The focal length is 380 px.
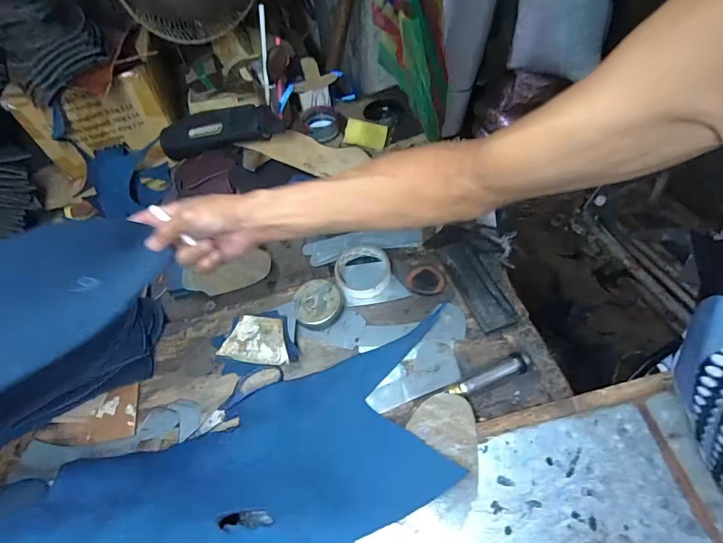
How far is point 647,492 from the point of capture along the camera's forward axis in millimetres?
388

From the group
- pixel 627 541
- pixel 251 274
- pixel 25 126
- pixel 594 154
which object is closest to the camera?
pixel 594 154

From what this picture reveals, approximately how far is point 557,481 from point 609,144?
0.344 m

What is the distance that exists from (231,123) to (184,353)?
1.384 ft

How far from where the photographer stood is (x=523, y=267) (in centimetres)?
158.4

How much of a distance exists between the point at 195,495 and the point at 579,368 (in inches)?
60.96

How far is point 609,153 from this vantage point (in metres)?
0.262

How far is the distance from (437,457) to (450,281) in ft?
0.813

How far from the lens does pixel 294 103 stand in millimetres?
899

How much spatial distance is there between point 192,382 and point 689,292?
65.00 inches

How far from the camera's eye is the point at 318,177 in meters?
0.712

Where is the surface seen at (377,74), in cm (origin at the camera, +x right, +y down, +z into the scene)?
(3.9, -48.3, 94.1)

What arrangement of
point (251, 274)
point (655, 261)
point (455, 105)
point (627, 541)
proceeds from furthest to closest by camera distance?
point (455, 105)
point (655, 261)
point (251, 274)
point (627, 541)

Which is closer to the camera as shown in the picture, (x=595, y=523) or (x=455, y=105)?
(x=595, y=523)

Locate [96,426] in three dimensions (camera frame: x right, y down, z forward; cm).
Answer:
(-36.7, 21.5, 53.1)

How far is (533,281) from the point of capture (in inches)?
61.00

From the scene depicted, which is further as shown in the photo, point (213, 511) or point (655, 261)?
point (655, 261)

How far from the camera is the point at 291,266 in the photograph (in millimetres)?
656

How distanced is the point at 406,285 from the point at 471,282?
9.6cm

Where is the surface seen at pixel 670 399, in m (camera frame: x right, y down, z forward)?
(0.337, 0.140, 0.418)

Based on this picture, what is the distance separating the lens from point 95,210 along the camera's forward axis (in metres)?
0.732

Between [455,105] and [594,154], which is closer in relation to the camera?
[594,154]

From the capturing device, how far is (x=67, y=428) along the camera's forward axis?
0.535m
